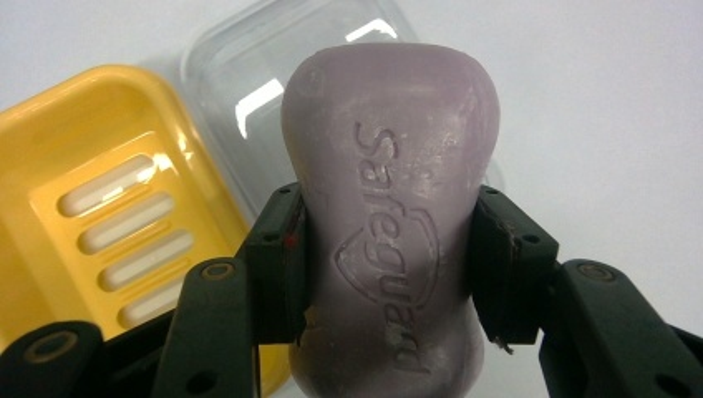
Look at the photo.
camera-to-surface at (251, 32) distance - 160 mm
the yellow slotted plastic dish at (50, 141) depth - 133 mm
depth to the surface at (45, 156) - 138 mm
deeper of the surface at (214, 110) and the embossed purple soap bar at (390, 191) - The surface at (214, 110)
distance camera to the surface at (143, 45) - 157 mm
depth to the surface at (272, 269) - 71 mm
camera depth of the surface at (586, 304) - 60 mm
